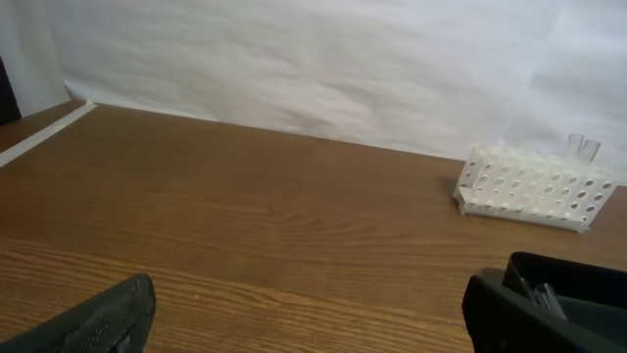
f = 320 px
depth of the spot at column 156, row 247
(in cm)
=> About 33.6 cm
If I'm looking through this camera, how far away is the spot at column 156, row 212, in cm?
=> About 38.5 cm
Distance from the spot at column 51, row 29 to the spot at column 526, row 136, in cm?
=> About 92.3 cm
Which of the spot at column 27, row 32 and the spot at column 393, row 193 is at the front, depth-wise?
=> The spot at column 393, row 193
